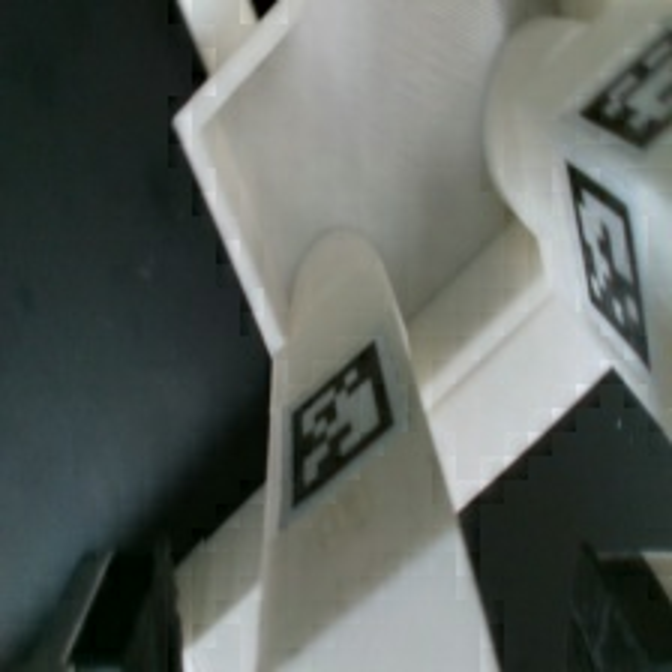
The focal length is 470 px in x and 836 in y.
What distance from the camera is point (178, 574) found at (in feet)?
0.536

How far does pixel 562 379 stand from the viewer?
0.131 m

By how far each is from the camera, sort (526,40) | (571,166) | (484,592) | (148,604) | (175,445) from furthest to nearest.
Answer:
(484,592) → (175,445) → (526,40) → (571,166) → (148,604)

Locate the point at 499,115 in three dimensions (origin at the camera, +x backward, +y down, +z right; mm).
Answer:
(-132, -34, 44)

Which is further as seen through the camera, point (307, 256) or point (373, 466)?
point (307, 256)

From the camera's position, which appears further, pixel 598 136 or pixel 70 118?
pixel 70 118

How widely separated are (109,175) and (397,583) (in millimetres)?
112

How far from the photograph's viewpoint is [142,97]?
5.23 inches

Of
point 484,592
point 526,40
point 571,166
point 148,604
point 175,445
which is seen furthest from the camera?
point 484,592

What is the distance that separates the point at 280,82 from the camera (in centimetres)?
13.4

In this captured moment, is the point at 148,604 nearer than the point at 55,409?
Yes

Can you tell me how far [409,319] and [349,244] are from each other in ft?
0.090

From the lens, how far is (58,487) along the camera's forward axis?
15.5 centimetres

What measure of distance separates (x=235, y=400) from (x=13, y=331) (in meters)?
0.066

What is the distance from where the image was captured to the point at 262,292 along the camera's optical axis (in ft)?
0.394

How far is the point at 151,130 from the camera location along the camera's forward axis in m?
0.135

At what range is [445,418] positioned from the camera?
0.431 feet

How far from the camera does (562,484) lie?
17.7 cm

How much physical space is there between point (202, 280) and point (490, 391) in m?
0.087

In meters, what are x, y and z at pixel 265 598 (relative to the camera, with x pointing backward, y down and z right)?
(-0.075, 0.024, -0.012)

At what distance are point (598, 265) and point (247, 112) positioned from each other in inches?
3.60

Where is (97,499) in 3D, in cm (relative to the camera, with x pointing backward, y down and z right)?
(-15.8, 3.2, -8.1)
